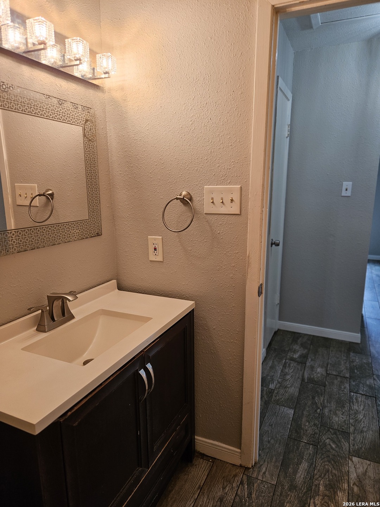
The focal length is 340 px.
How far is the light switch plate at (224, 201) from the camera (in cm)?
152.0
